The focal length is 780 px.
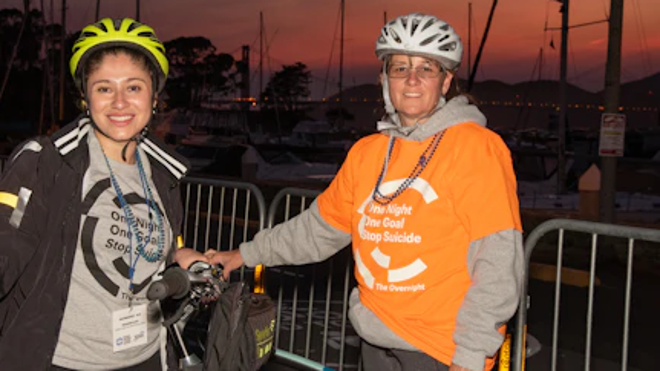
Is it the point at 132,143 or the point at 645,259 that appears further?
the point at 645,259

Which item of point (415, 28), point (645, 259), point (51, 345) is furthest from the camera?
point (645, 259)

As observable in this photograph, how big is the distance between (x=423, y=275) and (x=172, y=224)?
0.95 m

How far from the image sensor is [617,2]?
11.9 meters

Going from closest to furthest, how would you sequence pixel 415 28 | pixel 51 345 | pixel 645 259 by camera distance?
1. pixel 51 345
2. pixel 415 28
3. pixel 645 259

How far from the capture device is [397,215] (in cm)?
273

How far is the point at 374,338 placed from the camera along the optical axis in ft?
9.28

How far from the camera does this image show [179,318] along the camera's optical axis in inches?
99.8

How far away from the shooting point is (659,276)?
38.8ft

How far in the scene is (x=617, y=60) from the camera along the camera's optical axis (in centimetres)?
1187

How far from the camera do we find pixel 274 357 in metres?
2.86

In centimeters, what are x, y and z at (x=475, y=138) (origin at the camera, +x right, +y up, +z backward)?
(49, 16, -267)

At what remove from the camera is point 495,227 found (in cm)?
255

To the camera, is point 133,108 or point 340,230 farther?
point 340,230

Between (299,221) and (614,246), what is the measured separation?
33.8 feet

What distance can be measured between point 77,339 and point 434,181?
129 centimetres

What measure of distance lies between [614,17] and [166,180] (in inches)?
411

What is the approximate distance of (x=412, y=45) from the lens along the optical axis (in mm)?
2870

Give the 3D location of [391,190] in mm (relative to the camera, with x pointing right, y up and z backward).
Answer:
(215, -19, -2784)

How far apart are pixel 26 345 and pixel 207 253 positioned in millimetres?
933

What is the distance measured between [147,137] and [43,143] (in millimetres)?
497

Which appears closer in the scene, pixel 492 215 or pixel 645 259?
pixel 492 215

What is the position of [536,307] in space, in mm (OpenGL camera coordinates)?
(2529, -1494, -9760)
